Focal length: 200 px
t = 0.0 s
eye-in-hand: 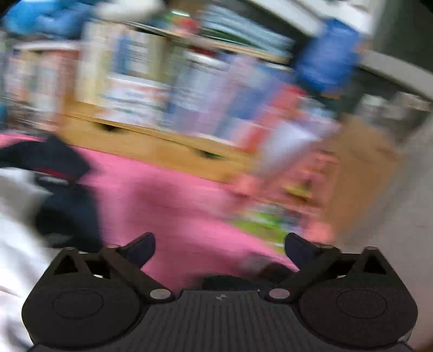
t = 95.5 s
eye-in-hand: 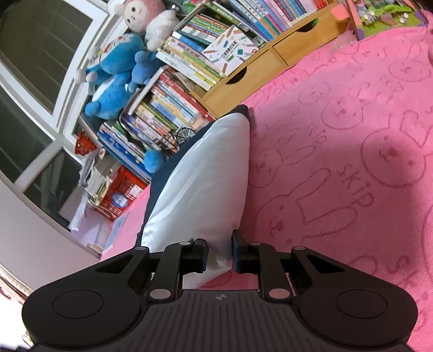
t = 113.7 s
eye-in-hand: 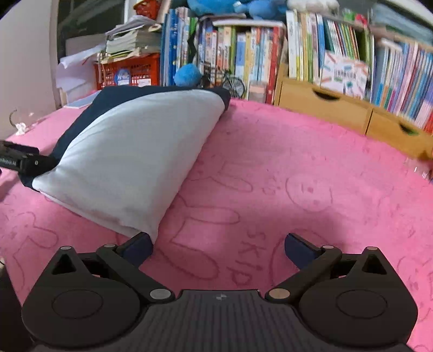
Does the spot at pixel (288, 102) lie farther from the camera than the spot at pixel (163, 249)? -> Yes.
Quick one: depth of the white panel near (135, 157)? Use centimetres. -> Around 18.3 centimetres.
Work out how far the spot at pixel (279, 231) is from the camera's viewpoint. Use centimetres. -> Around 16.6 centimetres.
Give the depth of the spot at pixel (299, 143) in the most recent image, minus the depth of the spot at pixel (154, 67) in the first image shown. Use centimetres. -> -5.2 centimetres.
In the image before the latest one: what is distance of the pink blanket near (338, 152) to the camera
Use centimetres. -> Around 17.9 centimetres.
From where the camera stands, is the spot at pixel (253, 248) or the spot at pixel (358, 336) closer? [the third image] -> The spot at pixel (358, 336).
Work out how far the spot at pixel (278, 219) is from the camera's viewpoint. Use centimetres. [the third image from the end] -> Around 33.2 centimetres.
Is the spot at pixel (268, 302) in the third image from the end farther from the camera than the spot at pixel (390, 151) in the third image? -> No.
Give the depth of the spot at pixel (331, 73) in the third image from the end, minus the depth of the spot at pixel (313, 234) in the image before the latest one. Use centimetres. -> 18.1 centimetres.
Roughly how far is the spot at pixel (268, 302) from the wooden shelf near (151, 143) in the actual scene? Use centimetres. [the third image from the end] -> Around 39.5 centimetres.
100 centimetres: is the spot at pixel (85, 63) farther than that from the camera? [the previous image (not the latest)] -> No.
